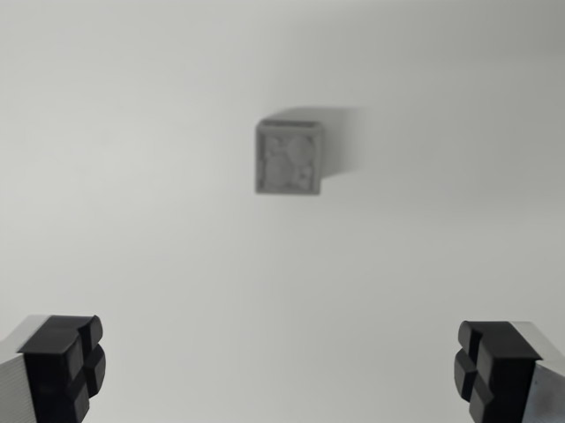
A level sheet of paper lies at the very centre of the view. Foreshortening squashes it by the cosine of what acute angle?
16 degrees
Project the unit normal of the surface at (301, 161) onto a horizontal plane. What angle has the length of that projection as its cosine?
84 degrees
